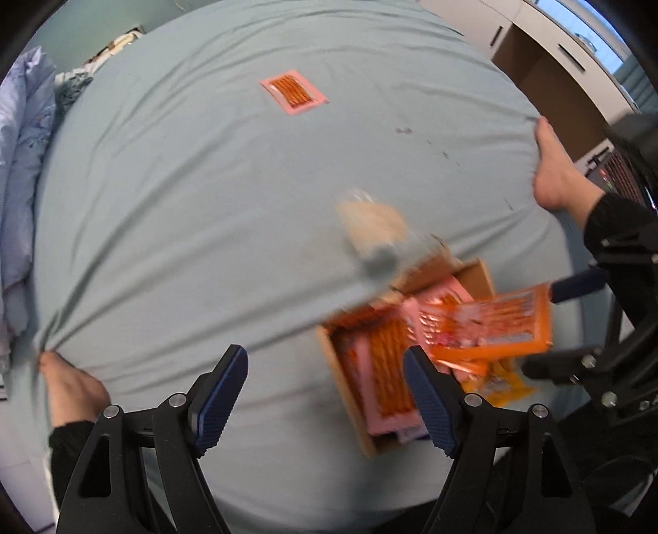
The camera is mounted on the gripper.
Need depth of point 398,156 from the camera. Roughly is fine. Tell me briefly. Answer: Maybe 29 centimetres.
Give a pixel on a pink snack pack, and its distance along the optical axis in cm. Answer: 294,91, 30 centimetres
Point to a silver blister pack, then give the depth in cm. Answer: No silver blister pack in view, so I can't say.
